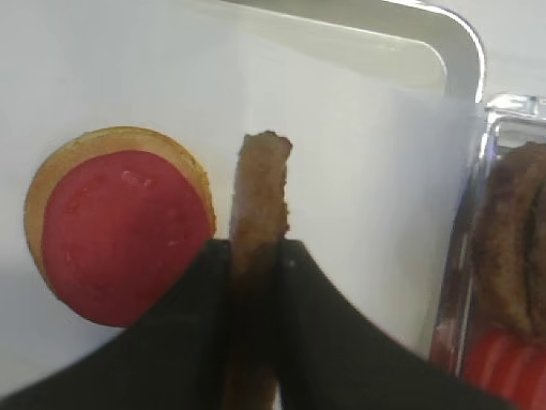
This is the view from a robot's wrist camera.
Which is the more faraway one, the point at x=71, y=222 or the brown meat patty @ x=262, y=183?
point at x=71, y=222

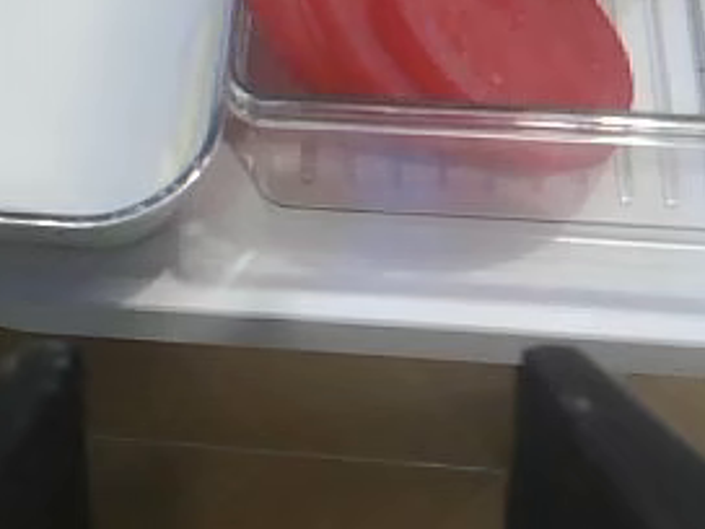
Which is the more faraway one, the point at x=76, y=444 or the point at x=688, y=180?
point at x=688, y=180

